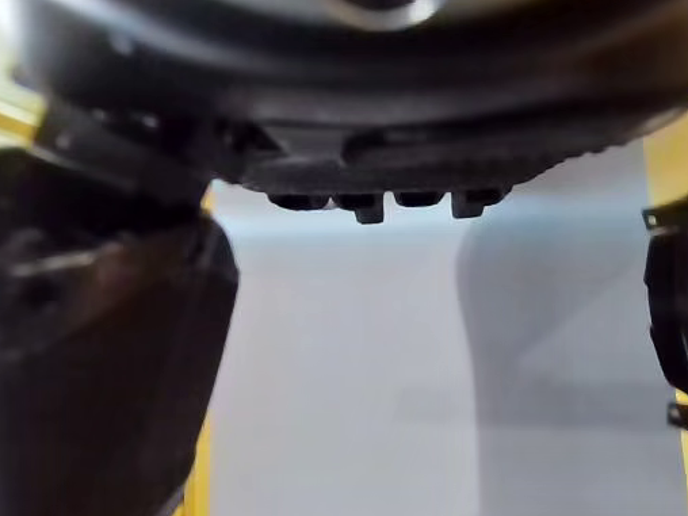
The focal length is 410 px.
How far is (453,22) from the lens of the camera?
4.7 centimetres

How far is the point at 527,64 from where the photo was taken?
0.050 meters

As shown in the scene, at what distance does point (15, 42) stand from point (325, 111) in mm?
37

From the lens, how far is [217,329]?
7.1 centimetres

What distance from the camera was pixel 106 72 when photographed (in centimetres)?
5.2

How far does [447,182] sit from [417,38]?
0.123ft

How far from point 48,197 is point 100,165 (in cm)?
1.3

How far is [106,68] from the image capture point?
0.169 feet

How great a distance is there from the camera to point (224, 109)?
0.056m

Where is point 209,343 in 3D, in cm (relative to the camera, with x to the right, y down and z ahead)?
(-2.2, 1.4, 6.7)

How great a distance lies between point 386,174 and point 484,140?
21 mm

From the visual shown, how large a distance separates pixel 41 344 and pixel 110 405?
1.1 centimetres

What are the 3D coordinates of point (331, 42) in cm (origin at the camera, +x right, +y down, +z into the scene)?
(-0.1, -2.5, 4.9)

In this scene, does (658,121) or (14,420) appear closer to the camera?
(14,420)

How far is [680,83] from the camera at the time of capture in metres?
0.054

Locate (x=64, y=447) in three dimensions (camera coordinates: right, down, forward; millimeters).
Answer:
(-30, 20, 43)

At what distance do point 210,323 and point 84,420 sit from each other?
0.94 inches

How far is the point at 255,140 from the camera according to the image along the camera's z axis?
0.211ft

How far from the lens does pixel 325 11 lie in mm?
47
